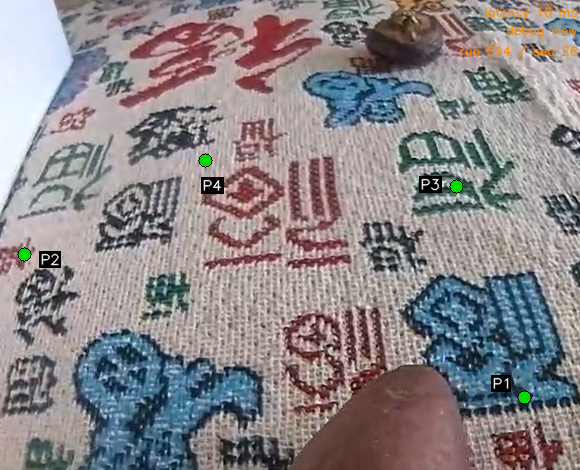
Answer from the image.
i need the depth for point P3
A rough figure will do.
The camera's distance to point P3 comes out to 20cm.
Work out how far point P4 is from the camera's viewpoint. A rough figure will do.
The range from the camera to point P4 is 23cm.
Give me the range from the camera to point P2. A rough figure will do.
The distance from the camera to point P2 is 21cm.
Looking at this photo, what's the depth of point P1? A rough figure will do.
Seen from the camera, point P1 lies at a depth of 13cm.
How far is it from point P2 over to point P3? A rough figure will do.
The Euclidean distance from point P2 to point P3 measures 17cm.
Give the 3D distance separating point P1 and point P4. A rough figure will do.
The vector from point P1 to point P4 has a length of 16cm.
